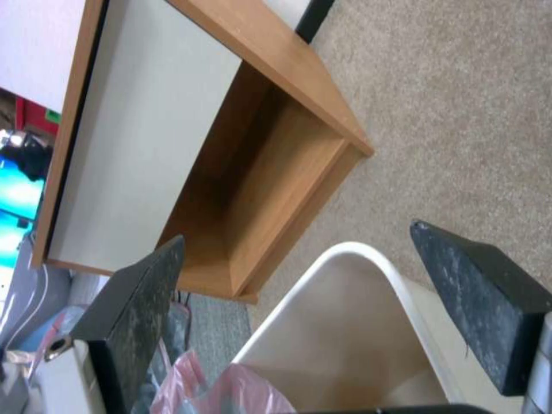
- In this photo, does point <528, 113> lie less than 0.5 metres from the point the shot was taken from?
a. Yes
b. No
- a. Yes
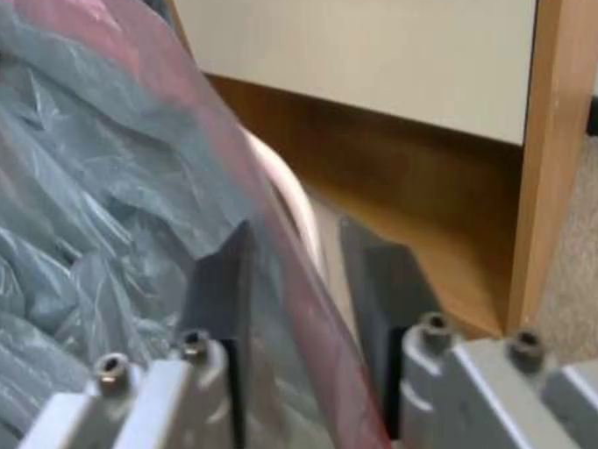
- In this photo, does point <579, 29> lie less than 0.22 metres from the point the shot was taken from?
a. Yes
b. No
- b. No
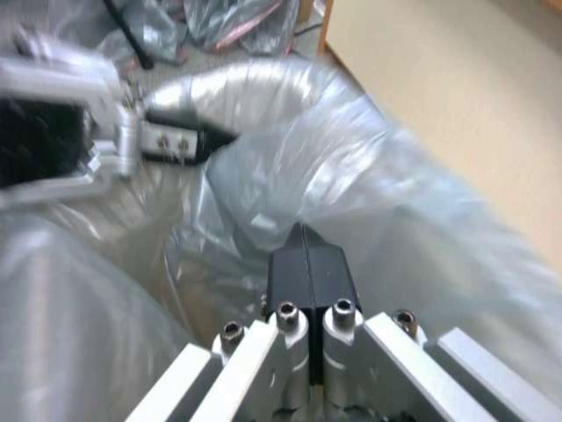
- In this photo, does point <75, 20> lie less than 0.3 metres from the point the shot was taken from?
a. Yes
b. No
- b. No
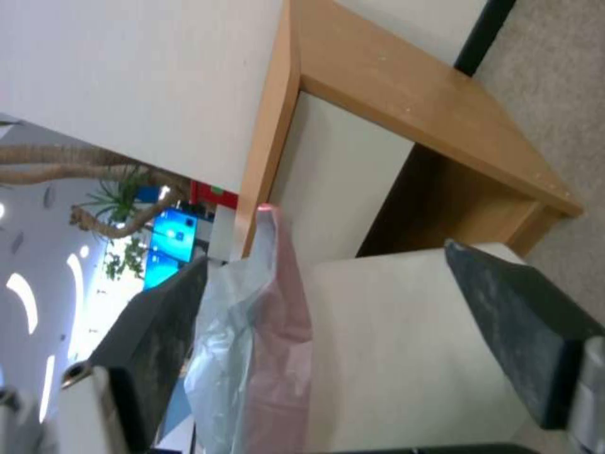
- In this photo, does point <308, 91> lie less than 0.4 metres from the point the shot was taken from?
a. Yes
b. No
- a. Yes
